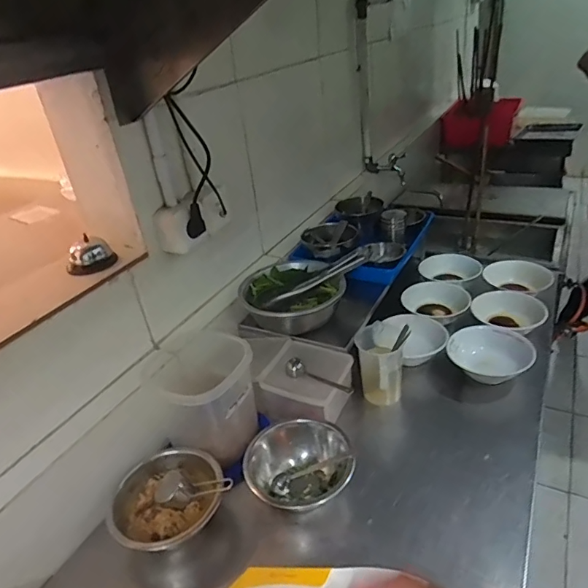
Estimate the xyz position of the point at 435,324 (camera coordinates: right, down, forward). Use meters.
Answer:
(0.297, 0.063, 0.980)

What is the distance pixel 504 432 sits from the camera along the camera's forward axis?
804 mm

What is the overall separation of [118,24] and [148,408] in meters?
0.58

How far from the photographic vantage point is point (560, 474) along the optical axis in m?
1.54

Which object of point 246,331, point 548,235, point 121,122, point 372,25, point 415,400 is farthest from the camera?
point 372,25

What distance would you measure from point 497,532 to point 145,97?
2.713 ft

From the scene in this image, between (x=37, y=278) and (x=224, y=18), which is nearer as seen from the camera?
(x=224, y=18)

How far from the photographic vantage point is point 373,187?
5.429ft

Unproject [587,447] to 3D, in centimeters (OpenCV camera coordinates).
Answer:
(100.9, 52.8, 161.0)

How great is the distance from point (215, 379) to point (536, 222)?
1.05m

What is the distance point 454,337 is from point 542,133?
1.39 meters

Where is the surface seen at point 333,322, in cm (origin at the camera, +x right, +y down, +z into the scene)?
(8.7, 6.3, 102.4)

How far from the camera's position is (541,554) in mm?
1338

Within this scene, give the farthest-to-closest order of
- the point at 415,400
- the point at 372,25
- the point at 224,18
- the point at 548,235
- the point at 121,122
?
1. the point at 372,25
2. the point at 548,235
3. the point at 415,400
4. the point at 121,122
5. the point at 224,18

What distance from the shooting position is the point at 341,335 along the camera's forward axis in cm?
104.7

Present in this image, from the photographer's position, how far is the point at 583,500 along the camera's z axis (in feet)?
4.79

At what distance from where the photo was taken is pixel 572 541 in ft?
4.46

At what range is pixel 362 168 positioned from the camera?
1.57m

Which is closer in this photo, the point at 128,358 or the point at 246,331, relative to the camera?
the point at 128,358

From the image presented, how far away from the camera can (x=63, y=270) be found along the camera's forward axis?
2.530 ft

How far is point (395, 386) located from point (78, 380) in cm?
54.5

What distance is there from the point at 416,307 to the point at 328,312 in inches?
10.18
